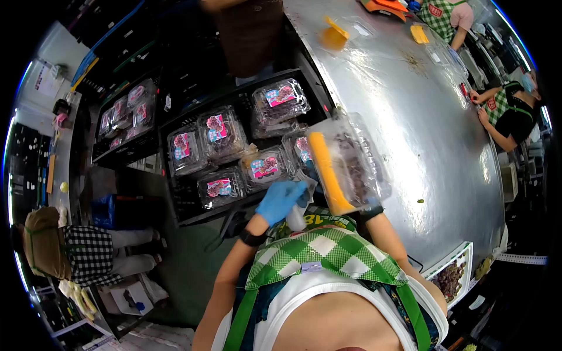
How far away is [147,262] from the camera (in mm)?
1157

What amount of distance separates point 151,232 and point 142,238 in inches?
4.27

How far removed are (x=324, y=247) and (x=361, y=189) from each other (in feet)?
0.34

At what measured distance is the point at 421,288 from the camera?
141mm

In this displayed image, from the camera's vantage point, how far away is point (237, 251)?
32.9 cm

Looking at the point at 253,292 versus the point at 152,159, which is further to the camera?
the point at 152,159

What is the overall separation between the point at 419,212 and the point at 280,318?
58.8 centimetres

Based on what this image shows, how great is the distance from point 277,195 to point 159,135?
0.54 m

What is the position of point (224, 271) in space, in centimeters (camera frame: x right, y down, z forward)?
(-11.7, 18.8, 32.9)

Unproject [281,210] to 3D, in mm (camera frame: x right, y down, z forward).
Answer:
(1, 51, 311)

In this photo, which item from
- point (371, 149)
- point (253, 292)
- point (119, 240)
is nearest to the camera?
point (253, 292)

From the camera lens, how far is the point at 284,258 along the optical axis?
23.5cm

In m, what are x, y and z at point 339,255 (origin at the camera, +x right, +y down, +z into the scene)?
(0.079, 0.100, 0.222)

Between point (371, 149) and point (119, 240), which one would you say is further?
point (119, 240)

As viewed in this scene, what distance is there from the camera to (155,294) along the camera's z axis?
3.687 feet

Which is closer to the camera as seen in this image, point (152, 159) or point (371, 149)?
point (371, 149)

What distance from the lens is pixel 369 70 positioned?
1.858 ft

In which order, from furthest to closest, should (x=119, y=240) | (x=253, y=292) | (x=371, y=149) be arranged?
(x=119, y=240) → (x=371, y=149) → (x=253, y=292)

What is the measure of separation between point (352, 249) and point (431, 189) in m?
0.54

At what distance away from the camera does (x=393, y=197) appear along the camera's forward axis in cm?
50.5

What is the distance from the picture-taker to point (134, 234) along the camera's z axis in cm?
106.4

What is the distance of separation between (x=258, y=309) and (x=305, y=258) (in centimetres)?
9.5

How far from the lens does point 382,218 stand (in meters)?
0.35
